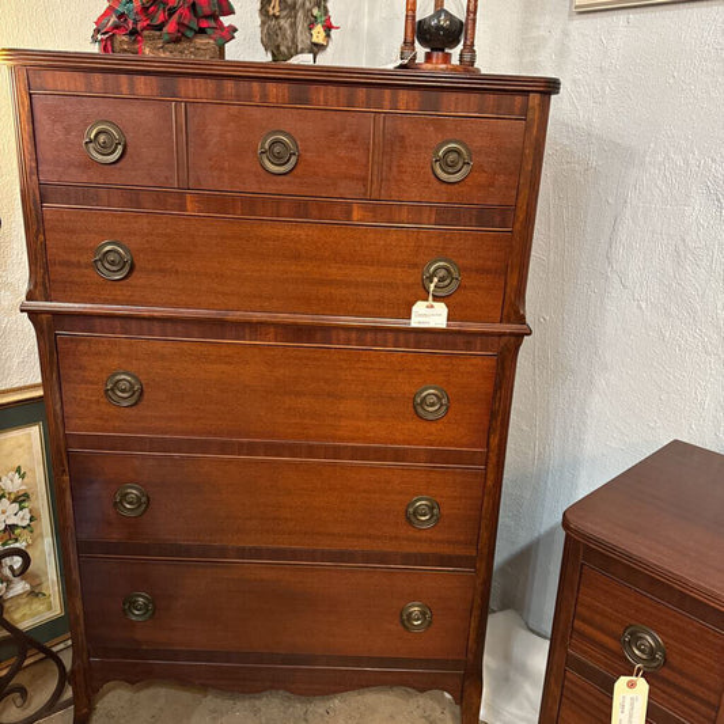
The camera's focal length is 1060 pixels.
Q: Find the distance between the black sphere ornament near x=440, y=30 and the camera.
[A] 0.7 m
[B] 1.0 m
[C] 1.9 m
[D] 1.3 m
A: C
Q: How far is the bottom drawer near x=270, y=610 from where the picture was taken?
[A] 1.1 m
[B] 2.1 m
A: B
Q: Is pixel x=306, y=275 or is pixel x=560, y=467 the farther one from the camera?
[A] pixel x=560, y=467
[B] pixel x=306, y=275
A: A
